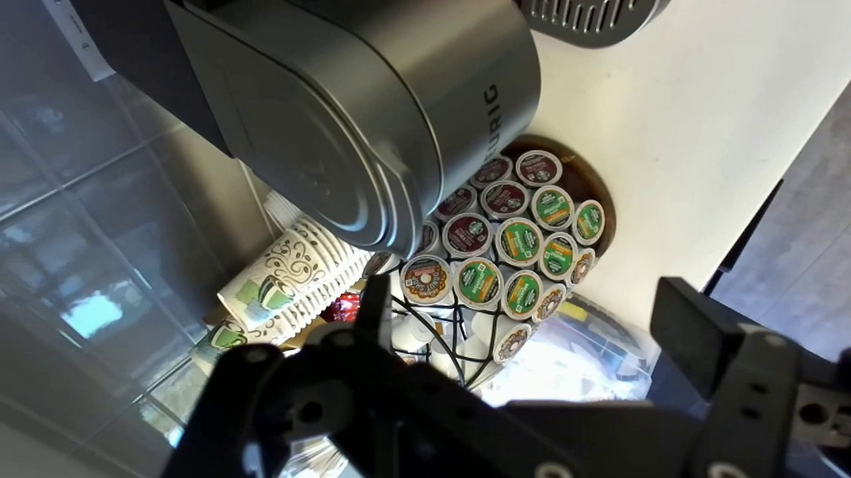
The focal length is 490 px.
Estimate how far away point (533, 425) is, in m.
0.090
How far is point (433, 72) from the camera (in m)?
0.231
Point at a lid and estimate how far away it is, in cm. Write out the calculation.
Location: (539, 164)
Opposite edges: (515, 168), (562, 168)
Size in the image = 562 - 515 = 47 px
True size ≈ 5.2 cm
Distance = focal length * true size / size in the image = 490 * 5.2 / 47 = 54.2 cm
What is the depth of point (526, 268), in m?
0.493
